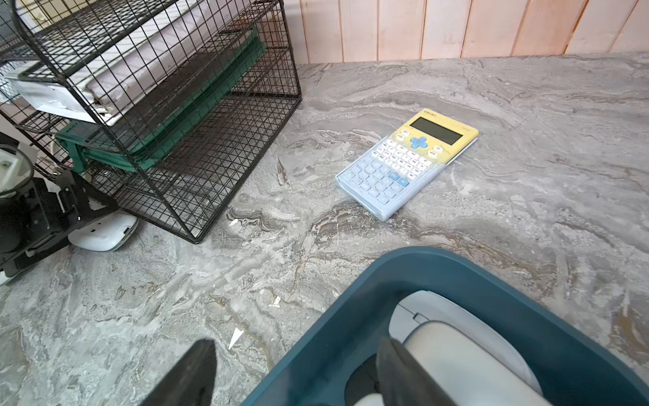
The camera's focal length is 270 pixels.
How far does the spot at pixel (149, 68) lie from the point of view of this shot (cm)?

24.0 cm or so.

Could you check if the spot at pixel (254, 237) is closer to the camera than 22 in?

yep

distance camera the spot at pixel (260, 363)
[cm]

23.7 cm or so.

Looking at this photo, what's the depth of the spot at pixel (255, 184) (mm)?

368 mm, roughly.

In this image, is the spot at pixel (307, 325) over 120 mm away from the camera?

yep

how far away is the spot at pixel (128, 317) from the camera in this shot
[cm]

Maybe 28.2 cm.

